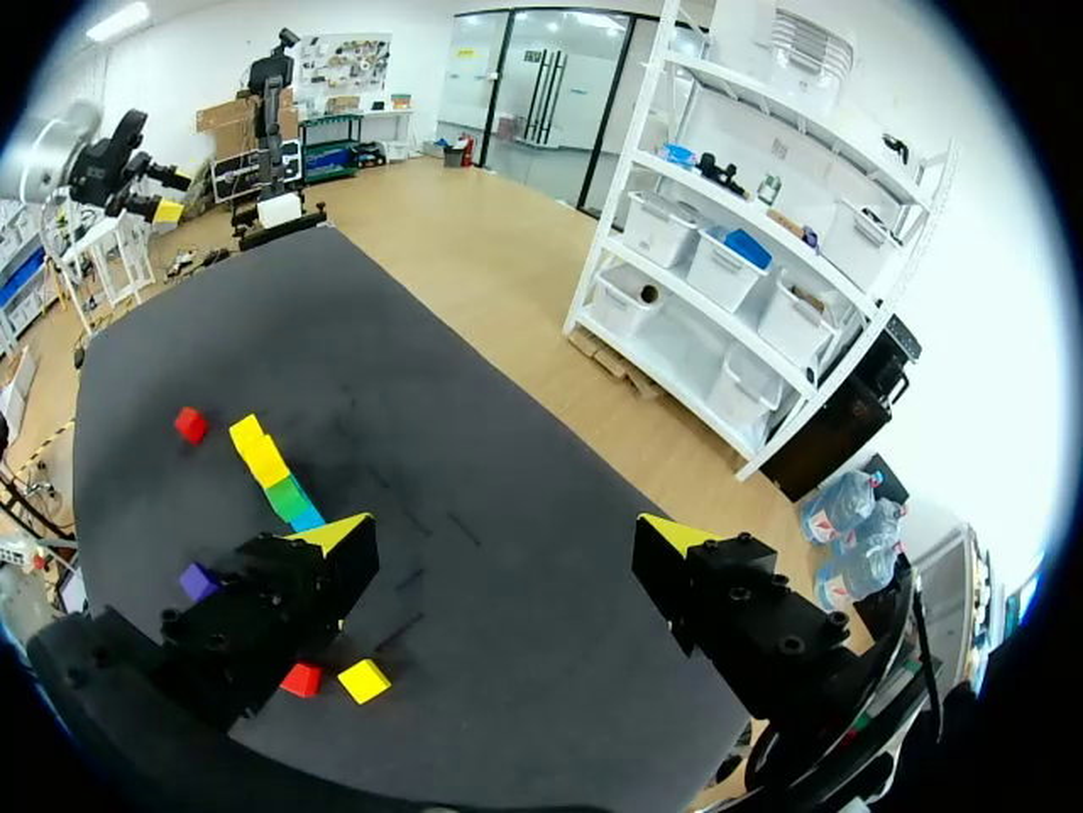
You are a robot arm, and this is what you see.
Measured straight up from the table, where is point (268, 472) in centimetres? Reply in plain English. Point (268, 472) is 7.3 cm above the table.
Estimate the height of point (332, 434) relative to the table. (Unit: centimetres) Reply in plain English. Point (332, 434) is 0.0 cm above the table.
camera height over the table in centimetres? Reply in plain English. The lens's height over the table is 34.4 cm.
